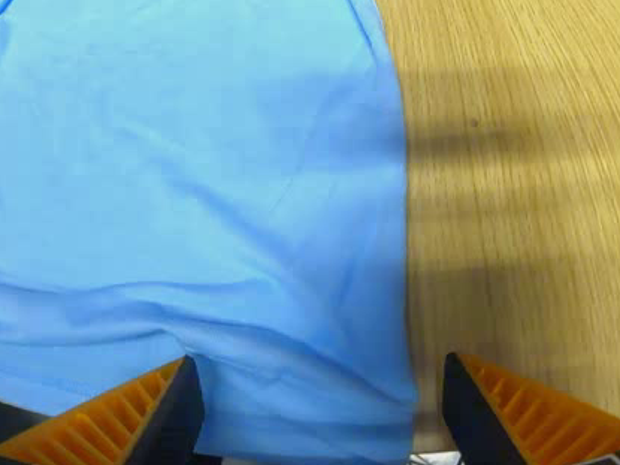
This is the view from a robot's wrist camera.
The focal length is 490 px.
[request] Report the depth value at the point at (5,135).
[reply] 23.4 centimeters
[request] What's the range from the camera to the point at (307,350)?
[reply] 15.9 centimeters
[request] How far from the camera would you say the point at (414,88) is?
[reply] 19.9 centimeters
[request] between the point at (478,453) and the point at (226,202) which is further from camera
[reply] the point at (226,202)
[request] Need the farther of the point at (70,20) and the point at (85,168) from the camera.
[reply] the point at (70,20)
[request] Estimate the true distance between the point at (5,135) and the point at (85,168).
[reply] 7.8 centimeters
